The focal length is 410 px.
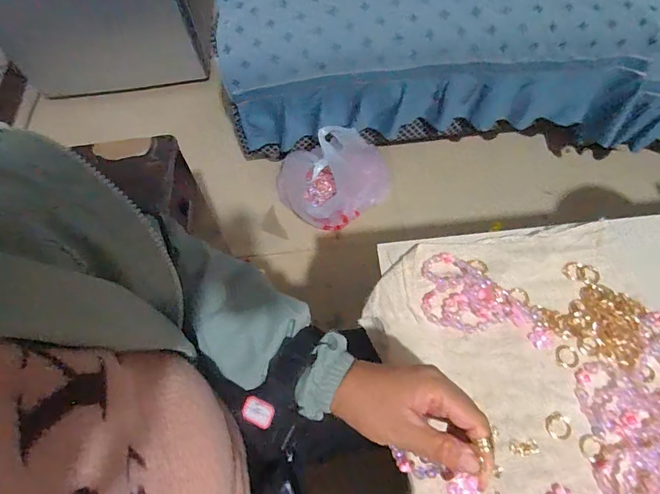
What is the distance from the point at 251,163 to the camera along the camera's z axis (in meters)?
1.294

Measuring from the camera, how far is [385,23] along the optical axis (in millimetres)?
779

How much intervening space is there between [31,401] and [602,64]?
1.044 m

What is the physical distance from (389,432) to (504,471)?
156 millimetres

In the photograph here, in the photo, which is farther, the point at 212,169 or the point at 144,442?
the point at 212,169

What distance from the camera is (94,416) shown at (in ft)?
0.666

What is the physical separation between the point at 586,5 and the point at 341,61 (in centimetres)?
48.2

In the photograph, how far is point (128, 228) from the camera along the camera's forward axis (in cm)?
24.1

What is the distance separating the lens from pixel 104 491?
19.5 cm

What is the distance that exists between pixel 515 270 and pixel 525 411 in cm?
15.0

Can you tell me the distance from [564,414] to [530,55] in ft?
2.312

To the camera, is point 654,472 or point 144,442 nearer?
point 144,442

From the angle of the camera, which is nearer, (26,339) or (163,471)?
(26,339)

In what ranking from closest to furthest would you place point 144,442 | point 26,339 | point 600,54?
point 26,339, point 144,442, point 600,54

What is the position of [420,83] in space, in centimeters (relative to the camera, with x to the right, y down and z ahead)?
(19.3, -35.1, 86.7)

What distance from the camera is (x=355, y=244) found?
3.515 ft

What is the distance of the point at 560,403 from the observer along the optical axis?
1.347ft

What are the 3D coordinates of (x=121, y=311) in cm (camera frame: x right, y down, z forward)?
(-12.1, 3.7, 23.7)

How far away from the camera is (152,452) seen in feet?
0.764

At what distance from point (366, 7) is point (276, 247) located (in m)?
0.601

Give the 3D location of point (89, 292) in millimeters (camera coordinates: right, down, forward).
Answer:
(-128, 24, 217)

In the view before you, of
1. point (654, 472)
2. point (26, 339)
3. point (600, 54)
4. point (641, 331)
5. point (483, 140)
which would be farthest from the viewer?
point (483, 140)

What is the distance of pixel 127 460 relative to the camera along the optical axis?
0.214 metres
